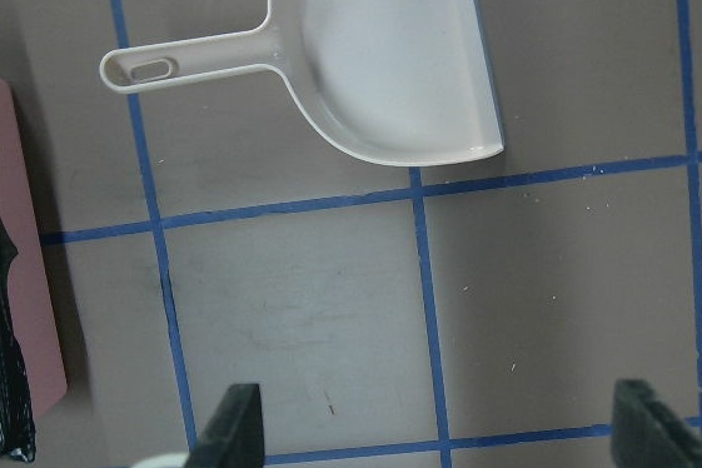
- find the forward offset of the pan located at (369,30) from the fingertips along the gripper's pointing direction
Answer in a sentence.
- Moving straight along its axis, the tool tip reaches the level of the pan after 37.7 centimeters.
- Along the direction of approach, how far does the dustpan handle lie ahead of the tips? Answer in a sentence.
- Along the gripper's pointing direction, the dustpan handle lies ahead of the fingertips by 30.5 centimeters.
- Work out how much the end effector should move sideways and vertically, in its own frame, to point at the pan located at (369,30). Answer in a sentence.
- In gripper coordinates, pointing the fingers straight at the pan located at (369,30) calls for a shift of 4.2 centimeters to the left and 14.7 centimeters up.
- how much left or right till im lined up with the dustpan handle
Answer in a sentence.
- The lateral shift required before the jaws line up with the dustpan handle is 16.6 centimeters to the left.
